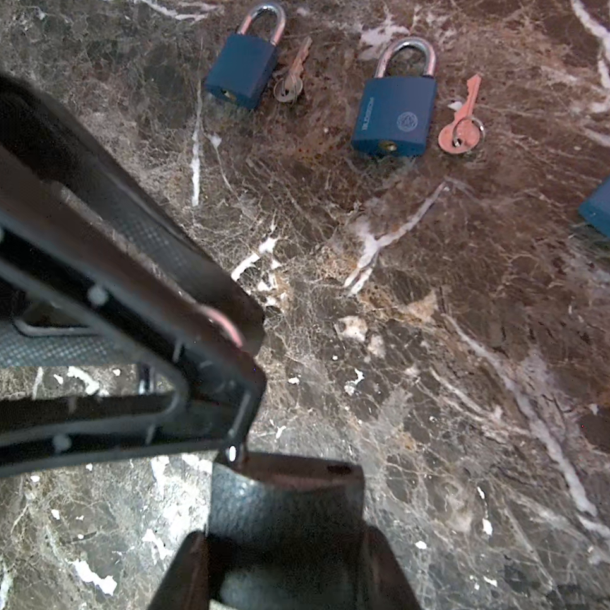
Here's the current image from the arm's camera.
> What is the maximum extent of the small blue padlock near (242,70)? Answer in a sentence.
Measured end to end, the small blue padlock near (242,70) is approximately 7.0 cm.
